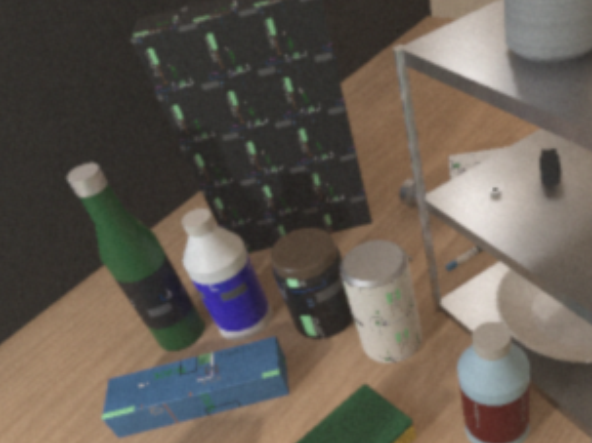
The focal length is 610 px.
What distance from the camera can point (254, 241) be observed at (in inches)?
32.61

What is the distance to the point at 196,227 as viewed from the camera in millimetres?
640

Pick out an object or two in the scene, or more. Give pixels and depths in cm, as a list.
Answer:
- box (196, 387): 62.4 cm
- bottle (139, 264): 65.4 cm

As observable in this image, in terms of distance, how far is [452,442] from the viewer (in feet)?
1.750

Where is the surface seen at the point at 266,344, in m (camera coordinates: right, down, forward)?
(-0.031, 0.131, 0.645)

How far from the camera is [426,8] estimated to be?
4.288 ft

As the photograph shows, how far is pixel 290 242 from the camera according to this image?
2.149 ft

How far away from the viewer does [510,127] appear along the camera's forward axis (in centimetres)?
91.8

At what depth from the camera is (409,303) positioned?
58.6 cm

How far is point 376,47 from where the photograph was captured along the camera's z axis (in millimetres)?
1221

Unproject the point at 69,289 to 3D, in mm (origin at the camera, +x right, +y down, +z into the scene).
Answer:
(-307, 98, 877)
